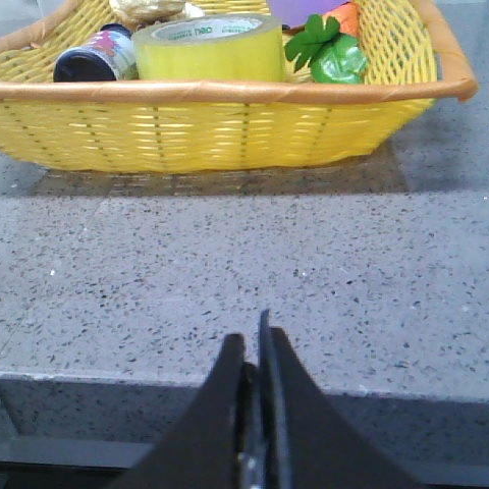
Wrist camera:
1. What two moves in the plane perpendicular to the gripper's axis would put the TCP in line with the carrot, in m?
0.082 to the right, 0.090 up
